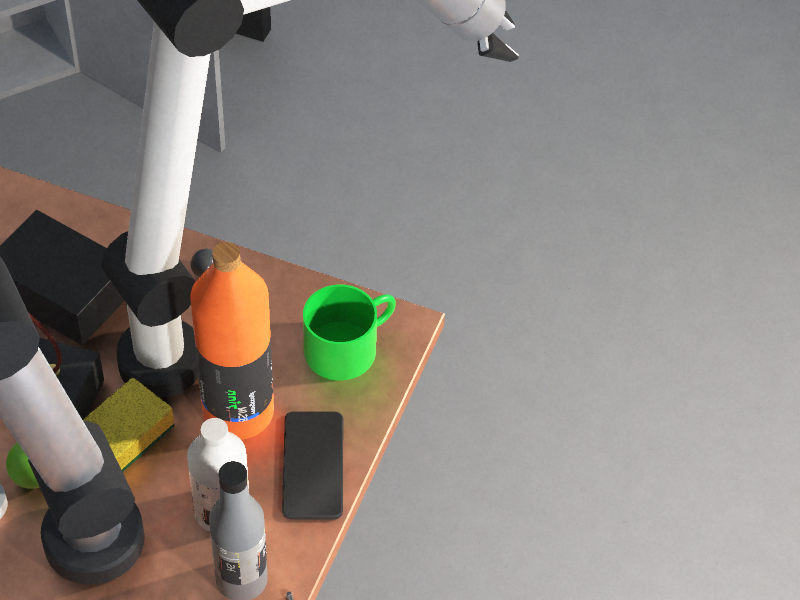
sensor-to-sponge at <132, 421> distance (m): 2.14
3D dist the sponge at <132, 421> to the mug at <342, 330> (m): 0.30
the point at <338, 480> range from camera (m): 2.14
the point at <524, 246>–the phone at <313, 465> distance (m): 1.30
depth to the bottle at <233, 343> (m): 2.02
